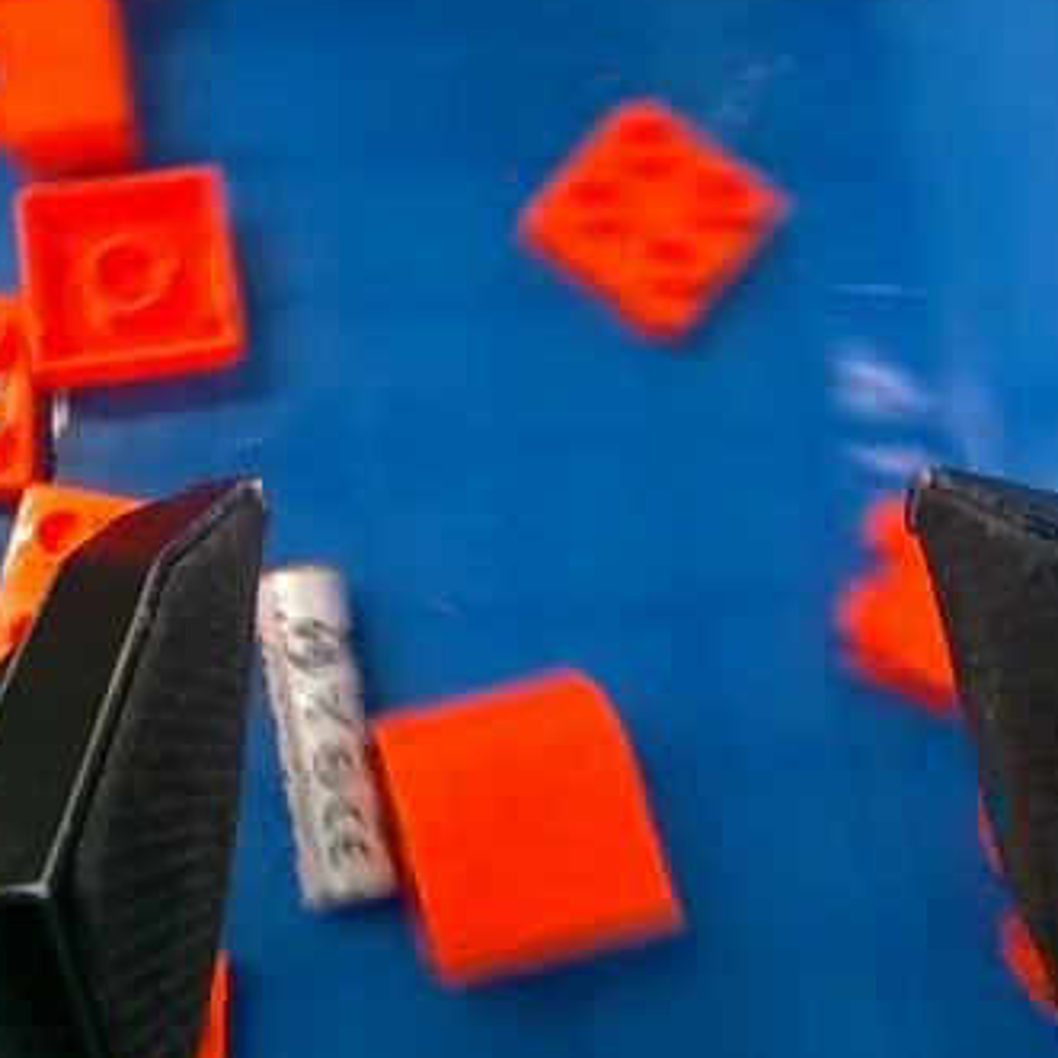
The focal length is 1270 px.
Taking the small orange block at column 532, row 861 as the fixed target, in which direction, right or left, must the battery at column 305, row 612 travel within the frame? right
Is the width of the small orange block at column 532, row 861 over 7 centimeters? No
